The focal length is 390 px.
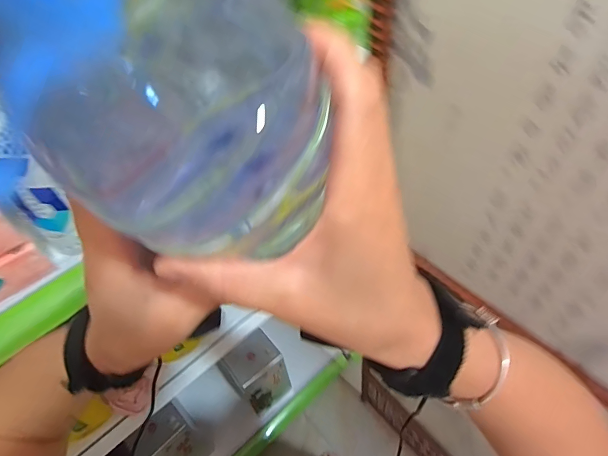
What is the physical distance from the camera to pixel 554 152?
0.32m

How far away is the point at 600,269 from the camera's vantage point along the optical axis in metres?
0.35

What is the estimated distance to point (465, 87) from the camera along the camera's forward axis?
0.34 metres

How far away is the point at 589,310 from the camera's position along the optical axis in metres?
0.38

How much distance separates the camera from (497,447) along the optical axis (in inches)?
10.25

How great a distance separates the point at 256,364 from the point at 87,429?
0.48 meters

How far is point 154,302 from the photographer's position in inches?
7.59

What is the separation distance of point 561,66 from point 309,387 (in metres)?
1.25

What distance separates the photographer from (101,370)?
231 mm

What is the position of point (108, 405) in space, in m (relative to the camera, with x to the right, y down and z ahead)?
(-0.366, 0.334, 0.722)

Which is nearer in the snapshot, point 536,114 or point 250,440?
point 536,114

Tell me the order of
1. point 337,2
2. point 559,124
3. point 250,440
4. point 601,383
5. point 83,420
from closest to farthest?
point 559,124 → point 601,383 → point 337,2 → point 83,420 → point 250,440

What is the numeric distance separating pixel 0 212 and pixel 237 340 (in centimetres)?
54.2

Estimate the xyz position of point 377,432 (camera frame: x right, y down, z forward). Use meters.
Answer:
(0.238, 0.661, 1.248)

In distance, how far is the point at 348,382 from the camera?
1387 mm

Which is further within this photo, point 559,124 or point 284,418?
point 284,418

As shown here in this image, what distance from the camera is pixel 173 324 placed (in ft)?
0.65

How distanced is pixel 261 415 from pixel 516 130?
1180 millimetres

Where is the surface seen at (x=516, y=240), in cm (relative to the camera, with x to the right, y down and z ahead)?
(22.5, 1.3, 40.8)

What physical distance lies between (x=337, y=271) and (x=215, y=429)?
125.7 cm

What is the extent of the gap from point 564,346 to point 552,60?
32.5 cm

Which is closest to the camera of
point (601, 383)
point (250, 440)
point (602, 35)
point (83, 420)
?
point (602, 35)
